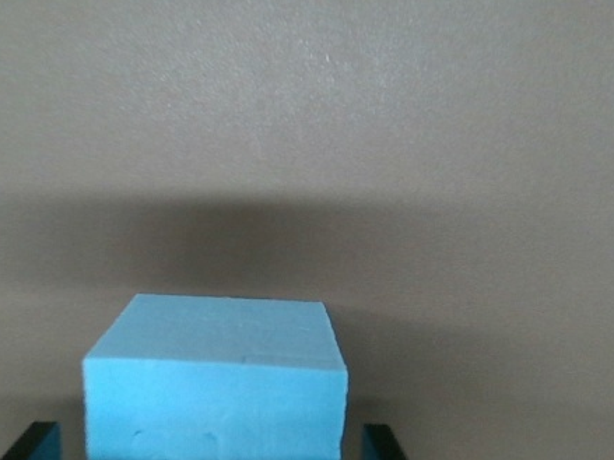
<question>to reach the block at 214,410 the gripper should move how much each direction in its frame
Use a full sentence.</question>
<answer>The gripper-frame move from the fingertips to the block at 214,410 is 0.1 inches right, 1.0 inches up and 1.6 inches back.</answer>
